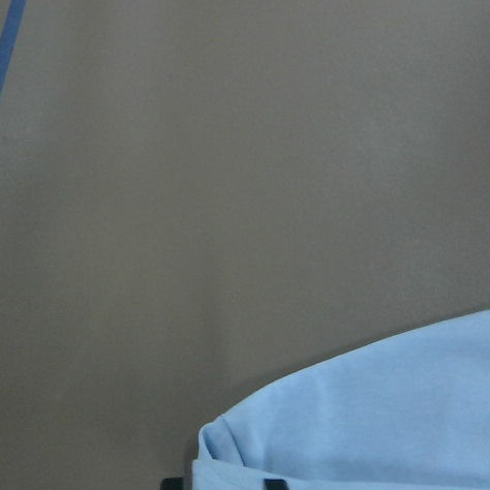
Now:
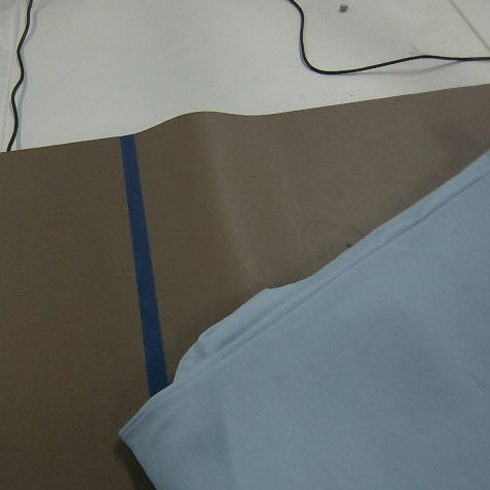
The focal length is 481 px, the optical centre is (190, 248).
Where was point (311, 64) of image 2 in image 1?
out of view
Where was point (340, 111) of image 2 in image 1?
out of view
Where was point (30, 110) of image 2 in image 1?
out of view
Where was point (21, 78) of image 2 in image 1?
out of view
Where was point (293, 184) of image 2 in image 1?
out of view
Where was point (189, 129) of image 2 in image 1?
out of view
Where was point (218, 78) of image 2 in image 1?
out of view
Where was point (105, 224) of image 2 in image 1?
out of view
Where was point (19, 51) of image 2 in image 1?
out of view
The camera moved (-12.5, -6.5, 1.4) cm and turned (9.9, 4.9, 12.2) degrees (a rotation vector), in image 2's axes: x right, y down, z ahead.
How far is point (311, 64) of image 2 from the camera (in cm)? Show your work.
Match in image 1: out of view, so can't triangulate
Depth by eye ≈ 53.0 cm
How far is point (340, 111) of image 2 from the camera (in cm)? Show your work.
Match in image 1: out of view, so can't triangulate
Depth by eye ≈ 34.4 cm
